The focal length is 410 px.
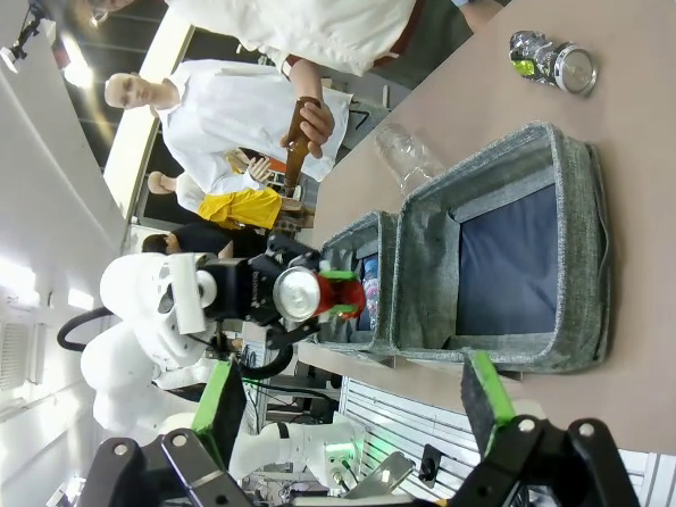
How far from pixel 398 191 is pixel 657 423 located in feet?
2.081

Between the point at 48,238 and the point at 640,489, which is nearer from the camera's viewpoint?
the point at 640,489

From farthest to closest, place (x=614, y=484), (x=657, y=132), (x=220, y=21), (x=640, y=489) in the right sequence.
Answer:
(x=220, y=21), (x=640, y=489), (x=657, y=132), (x=614, y=484)

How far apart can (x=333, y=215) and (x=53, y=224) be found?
308.1 centimetres

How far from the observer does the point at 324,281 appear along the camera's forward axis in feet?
1.333

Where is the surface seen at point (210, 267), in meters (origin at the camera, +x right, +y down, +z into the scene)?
(-0.137, 0.015, 0.430)

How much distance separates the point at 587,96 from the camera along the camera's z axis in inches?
14.74

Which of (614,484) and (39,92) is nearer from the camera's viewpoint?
(614,484)

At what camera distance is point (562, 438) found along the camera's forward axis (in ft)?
0.300

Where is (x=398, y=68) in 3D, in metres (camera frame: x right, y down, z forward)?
(0.135, -0.416, 0.859)

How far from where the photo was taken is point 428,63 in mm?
820

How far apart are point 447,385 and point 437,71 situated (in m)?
0.563

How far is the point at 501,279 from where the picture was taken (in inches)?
18.38

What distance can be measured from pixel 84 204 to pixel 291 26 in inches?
152.78

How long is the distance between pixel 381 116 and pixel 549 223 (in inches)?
50.10

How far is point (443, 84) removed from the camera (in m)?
0.692

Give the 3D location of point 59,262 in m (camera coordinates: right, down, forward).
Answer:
(-2.567, 0.073, 3.198)

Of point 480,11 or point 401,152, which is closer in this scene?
point 480,11

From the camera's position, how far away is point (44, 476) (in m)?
2.617

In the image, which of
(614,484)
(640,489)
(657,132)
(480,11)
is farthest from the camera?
(480,11)

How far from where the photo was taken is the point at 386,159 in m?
0.850

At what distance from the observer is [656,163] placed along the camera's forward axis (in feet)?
0.941

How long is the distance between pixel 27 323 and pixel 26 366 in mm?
346
